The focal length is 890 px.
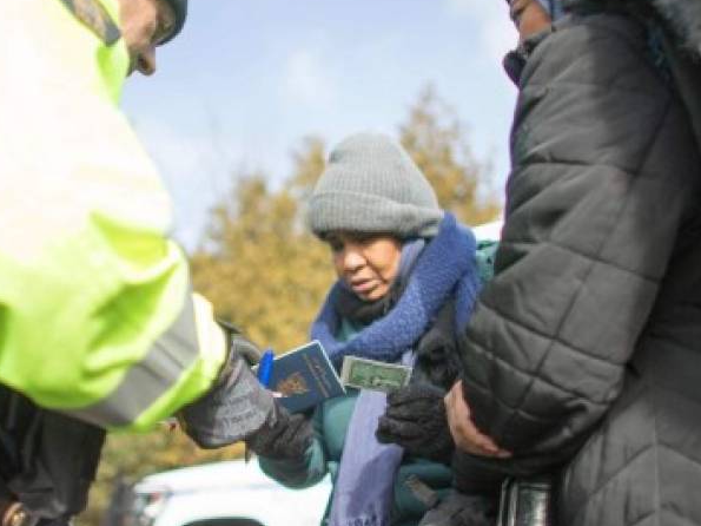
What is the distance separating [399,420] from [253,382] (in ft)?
1.75

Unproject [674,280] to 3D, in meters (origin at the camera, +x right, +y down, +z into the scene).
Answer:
(0.51, 0.03, 1.45)

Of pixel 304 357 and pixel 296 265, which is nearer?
pixel 304 357

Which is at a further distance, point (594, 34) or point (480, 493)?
point (480, 493)

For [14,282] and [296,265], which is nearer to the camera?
[14,282]

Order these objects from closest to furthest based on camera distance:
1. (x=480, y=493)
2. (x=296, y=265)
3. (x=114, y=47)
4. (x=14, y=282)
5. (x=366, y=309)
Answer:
1. (x=14, y=282)
2. (x=114, y=47)
3. (x=480, y=493)
4. (x=366, y=309)
5. (x=296, y=265)

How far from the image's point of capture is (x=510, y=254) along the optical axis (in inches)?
58.5

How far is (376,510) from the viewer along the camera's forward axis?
2.38 metres

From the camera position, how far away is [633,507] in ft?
4.46

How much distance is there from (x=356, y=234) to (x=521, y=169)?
123 centimetres

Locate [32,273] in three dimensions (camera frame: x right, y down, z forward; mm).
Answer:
(-390, 12, 1064)

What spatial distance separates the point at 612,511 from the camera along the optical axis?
1377 mm

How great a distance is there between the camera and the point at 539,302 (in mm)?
1406

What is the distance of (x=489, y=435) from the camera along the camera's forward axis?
1544 millimetres

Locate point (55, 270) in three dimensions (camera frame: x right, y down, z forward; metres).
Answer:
(-0.36, 0.01, 1.08)

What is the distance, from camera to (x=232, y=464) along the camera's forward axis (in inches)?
266

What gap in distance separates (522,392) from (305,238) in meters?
12.6

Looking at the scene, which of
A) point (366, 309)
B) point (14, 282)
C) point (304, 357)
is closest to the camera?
point (14, 282)

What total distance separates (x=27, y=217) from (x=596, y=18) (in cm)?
98

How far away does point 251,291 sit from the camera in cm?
1297

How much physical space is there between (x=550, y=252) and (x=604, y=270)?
8 cm

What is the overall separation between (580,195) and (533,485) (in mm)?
528

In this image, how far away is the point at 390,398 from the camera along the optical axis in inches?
83.1
